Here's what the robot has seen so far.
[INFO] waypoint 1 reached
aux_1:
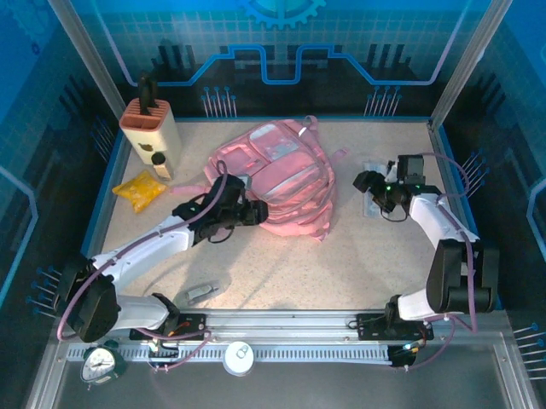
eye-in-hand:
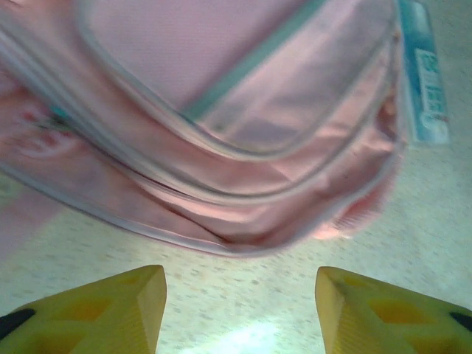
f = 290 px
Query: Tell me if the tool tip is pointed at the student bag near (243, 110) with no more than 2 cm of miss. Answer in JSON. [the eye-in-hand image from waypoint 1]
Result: {"value": false}
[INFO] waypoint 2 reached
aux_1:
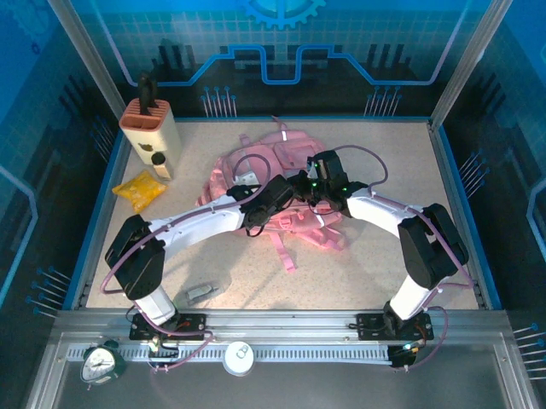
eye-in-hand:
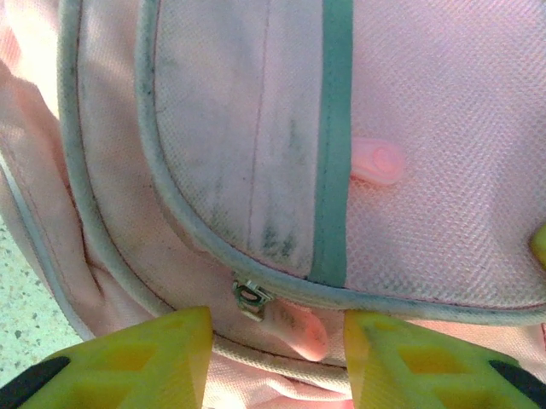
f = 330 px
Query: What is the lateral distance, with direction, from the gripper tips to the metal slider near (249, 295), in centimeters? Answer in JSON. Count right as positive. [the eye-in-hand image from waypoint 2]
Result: {"right_cm": -0.8}
